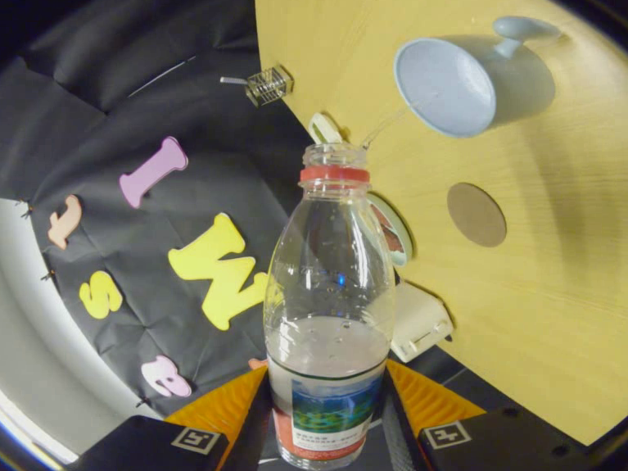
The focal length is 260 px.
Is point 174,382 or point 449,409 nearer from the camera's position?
point 449,409

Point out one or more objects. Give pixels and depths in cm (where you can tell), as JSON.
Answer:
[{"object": "wooden table", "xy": [608, 283]}, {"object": "pale blue cup", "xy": [445, 86], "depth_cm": 13.1}, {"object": "round brown coaster", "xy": [476, 214], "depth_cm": 32.5}, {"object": "bottle", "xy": [327, 307], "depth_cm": 9.4}]

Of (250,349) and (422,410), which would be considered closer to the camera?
(422,410)

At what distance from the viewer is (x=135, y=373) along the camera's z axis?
746 millimetres

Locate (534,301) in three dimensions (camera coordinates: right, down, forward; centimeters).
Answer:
(33.4, 10.6, 28.0)

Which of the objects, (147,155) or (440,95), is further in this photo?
(147,155)

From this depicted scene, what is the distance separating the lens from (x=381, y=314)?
98 mm

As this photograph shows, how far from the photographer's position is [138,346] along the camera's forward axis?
2.495 feet

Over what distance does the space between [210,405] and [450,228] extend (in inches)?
17.09

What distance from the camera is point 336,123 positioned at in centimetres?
50.1

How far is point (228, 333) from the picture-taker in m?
0.796

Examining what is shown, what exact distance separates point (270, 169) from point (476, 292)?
0.718m

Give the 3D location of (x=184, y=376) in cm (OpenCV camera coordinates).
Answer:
(-49.7, 59.5, 76.6)

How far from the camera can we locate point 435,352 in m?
0.811

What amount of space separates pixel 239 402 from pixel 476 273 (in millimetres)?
448

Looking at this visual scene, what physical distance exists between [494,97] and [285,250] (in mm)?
150

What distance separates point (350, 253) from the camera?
0.097m

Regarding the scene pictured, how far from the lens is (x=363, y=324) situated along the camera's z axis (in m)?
0.095
